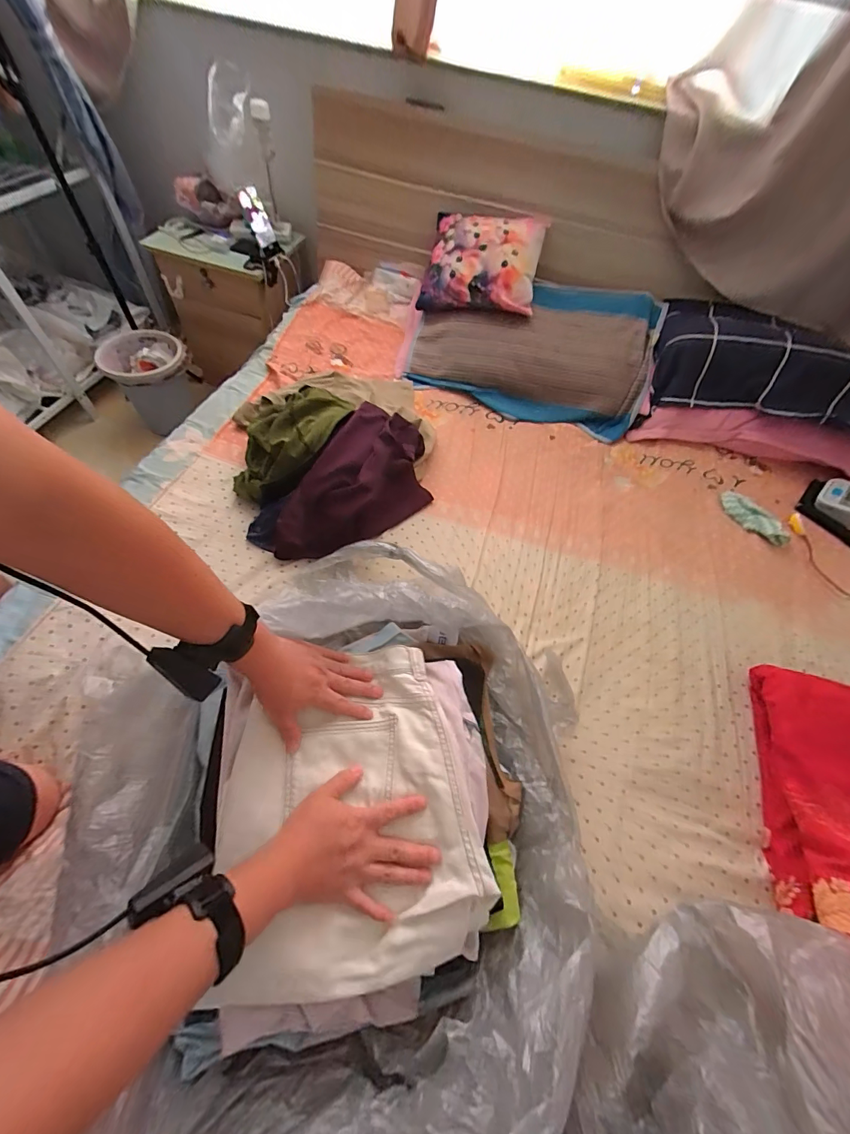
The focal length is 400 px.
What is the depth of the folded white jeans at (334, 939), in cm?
49.4
